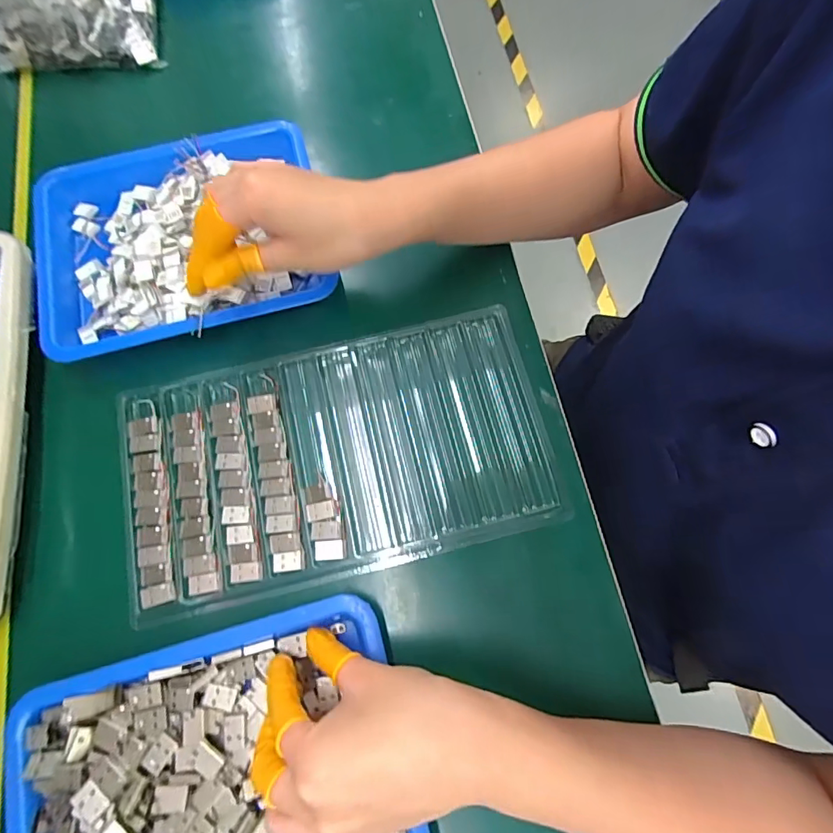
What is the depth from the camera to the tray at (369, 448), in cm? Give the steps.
Edges: (127, 520), (542, 416)
True span parallel to the image plane ≈ 30.0 cm
Span in pixels = sqrt((542 - 127)^2 + (520 - 416)^2) = 428 px
Focal length ≈ 460 px
Distance from the camera = focal length * true span / span in pixels = 460 * 30.0 / 428 = 32.2 cm
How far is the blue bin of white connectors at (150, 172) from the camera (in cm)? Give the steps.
Edges: (40, 349), (339, 277)
True span parallel to the image plane ≈ 24.1 cm
Span in pixels = sqrt((339 - 40)^2 + (349 - 277)^2) = 308 px
Distance from the camera = focal length * true span / span in pixels = 460 * 24.1 / 308 = 36.0 cm
